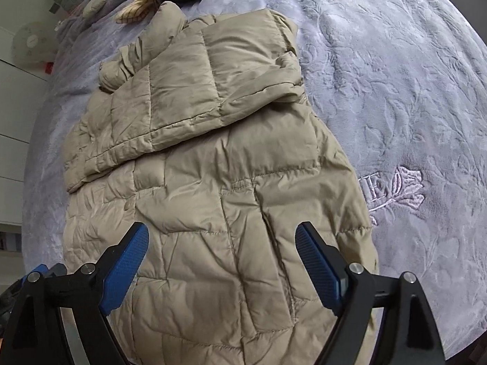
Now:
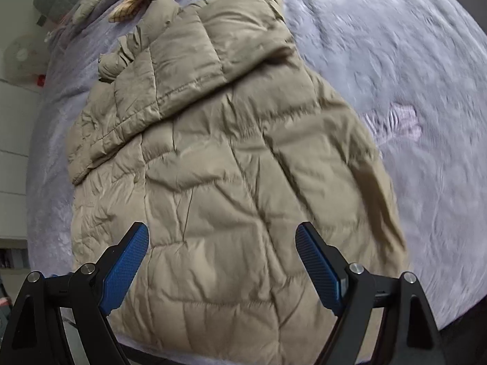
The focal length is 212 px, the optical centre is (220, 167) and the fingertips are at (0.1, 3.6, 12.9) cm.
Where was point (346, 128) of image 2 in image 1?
[342, 198]
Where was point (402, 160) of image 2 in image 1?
[396, 229]
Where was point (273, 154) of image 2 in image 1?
[262, 214]
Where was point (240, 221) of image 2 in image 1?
[219, 277]
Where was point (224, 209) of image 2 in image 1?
[206, 262]
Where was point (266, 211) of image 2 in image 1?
[245, 275]
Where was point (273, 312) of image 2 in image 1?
[241, 358]
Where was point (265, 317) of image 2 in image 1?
[233, 361]
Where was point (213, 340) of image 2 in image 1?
out of view
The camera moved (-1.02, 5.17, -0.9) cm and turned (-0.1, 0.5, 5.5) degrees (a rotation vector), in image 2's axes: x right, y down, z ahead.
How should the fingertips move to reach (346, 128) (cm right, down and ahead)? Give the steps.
Match in image 1: (342, 198)
Lens distortion: too large to triangulate
Estimated depth ≈ 16.5 cm
Right of the camera ≈ 11.3 cm
Down from the camera ≈ -3.6 cm
From the fingertips = (right, down, depth) - fingertips = (11.3, -3.6, 16.5) - (0.1, 3.6, 12.9) = (11.2, -7.2, 3.6) cm
Would the fingertips close on that exact spot? no
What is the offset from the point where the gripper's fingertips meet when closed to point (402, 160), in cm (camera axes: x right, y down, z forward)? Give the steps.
Match in image 1: (396, 229)
Lens distortion: too large to triangulate
Estimated depth ≈ 15.5 cm
Right of the camera ≈ 18.4 cm
Down from the camera ≈ -0.7 cm
From the fingertips = (right, down, depth) - fingertips = (18.4, -0.7, 15.5) - (0.1, 3.6, 12.9) = (18.3, -4.3, 2.6) cm
Would the fingertips close on that exact spot? no
